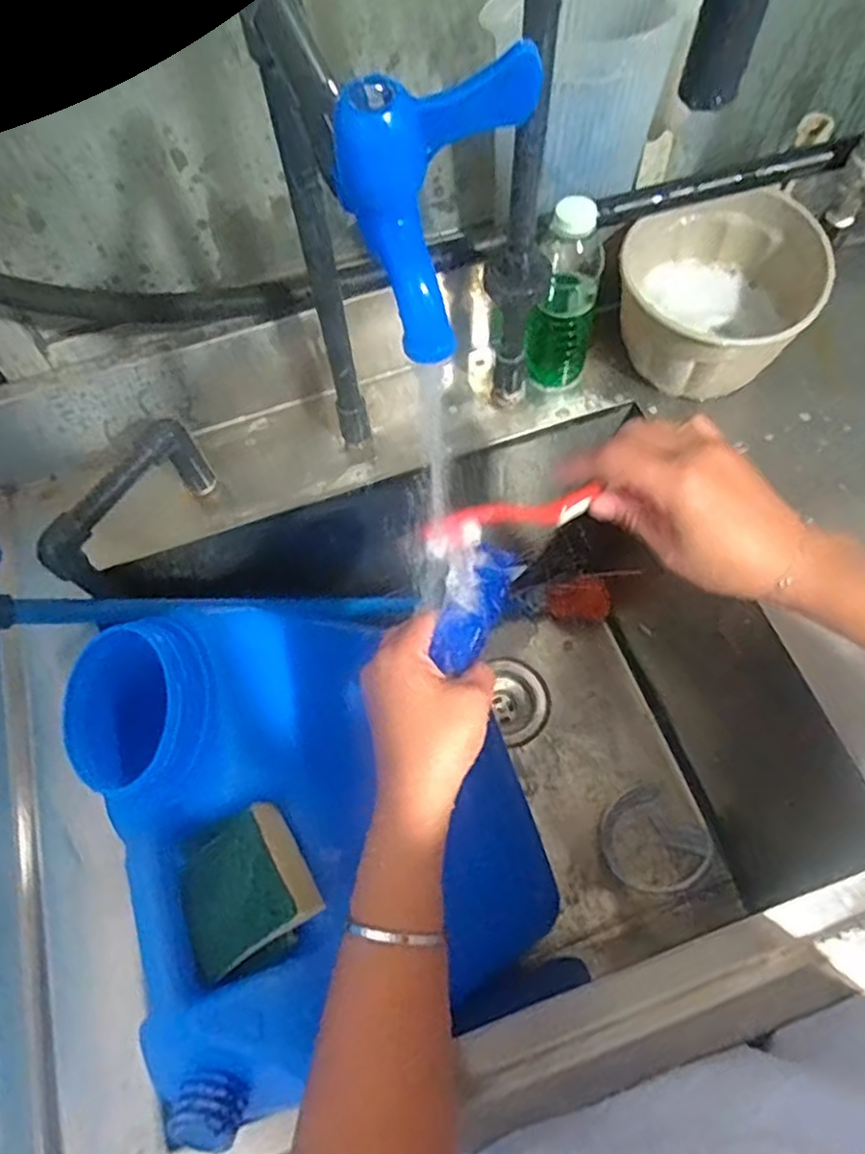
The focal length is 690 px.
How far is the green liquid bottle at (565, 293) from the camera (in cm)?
60.4
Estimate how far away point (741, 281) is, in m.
0.57
